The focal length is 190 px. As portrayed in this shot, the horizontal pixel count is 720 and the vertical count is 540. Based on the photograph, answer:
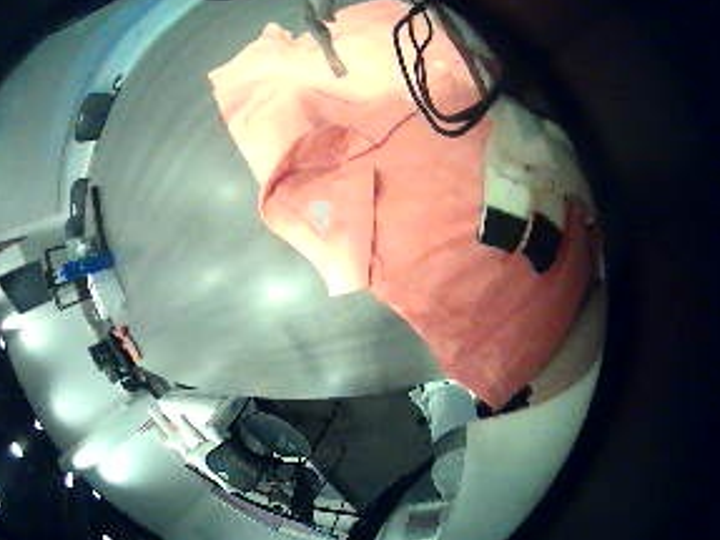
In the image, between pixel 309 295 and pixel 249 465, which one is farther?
pixel 249 465

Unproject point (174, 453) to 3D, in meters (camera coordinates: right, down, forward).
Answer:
(-2.943, 3.513, 1.211)

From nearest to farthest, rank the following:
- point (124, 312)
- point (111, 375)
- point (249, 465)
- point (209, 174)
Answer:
point (209, 174)
point (124, 312)
point (249, 465)
point (111, 375)

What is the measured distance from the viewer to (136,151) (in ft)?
0.677

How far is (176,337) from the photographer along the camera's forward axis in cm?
31.4

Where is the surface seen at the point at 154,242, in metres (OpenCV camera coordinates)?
(-0.458, -0.088, 0.258)

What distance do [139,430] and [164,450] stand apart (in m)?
0.683

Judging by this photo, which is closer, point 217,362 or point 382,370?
point 382,370

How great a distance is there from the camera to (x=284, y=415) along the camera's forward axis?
137.2cm

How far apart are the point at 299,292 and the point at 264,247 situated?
85mm

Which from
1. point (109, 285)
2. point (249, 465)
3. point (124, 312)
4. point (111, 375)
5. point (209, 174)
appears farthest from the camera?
point (111, 375)

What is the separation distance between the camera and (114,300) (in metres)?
0.263

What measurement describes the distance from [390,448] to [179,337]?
1971mm

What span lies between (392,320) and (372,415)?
1.474 metres

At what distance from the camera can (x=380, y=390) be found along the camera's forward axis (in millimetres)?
285

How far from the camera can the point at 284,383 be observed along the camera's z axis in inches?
11.86

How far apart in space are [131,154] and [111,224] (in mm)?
306

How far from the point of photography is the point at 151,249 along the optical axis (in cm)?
26.3

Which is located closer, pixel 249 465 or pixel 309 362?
pixel 309 362

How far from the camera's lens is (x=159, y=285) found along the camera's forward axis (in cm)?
28.2

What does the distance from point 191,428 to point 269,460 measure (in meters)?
1.142

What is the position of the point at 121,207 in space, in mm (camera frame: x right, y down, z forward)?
(-660, -239, 239)

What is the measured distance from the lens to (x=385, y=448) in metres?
1.369
